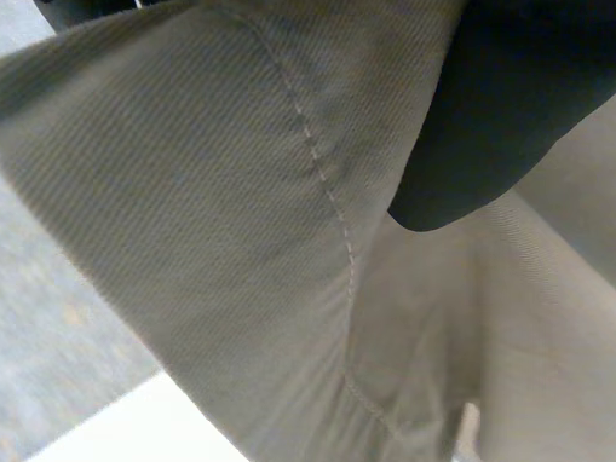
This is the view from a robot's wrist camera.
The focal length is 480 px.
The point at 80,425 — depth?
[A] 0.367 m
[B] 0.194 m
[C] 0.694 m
C
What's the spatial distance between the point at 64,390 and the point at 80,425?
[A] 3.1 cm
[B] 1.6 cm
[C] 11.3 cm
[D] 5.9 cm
D
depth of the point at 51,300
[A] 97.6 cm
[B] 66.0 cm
B
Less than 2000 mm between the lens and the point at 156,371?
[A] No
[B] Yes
B
